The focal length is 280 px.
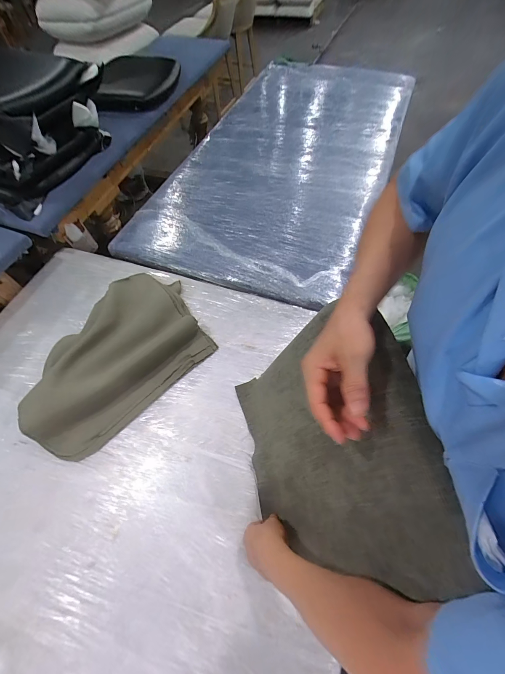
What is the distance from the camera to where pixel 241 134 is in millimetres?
1332

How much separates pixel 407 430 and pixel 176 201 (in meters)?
1.141

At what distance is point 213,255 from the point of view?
96.8 cm

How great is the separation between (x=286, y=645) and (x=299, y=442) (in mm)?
368

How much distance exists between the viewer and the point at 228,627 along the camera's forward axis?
524mm

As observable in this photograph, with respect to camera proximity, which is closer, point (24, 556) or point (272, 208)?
point (24, 556)

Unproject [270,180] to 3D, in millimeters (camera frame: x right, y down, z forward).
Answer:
(75, -642, 1149)

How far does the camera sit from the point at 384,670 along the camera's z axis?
243 mm

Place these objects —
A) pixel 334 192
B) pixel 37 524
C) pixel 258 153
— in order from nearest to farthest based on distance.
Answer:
pixel 37 524
pixel 334 192
pixel 258 153

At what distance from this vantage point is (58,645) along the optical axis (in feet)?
1.692

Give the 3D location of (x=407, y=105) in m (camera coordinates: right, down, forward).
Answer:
(0.790, -1.177, 1.423)

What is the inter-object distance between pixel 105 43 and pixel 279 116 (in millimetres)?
935

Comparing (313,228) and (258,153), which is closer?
(313,228)

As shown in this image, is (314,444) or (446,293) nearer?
(446,293)

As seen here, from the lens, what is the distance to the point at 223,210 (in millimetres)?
1089

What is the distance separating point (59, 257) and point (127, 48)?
134.2cm

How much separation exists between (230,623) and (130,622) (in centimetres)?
19.0

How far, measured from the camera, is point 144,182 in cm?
214.1

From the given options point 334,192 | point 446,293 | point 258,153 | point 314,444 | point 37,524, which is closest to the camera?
point 446,293

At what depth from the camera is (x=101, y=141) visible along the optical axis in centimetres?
108.8

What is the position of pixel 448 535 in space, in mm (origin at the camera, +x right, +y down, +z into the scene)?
(198, 200, 282)

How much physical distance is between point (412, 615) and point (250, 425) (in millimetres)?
456

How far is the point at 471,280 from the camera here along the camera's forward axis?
0.234m
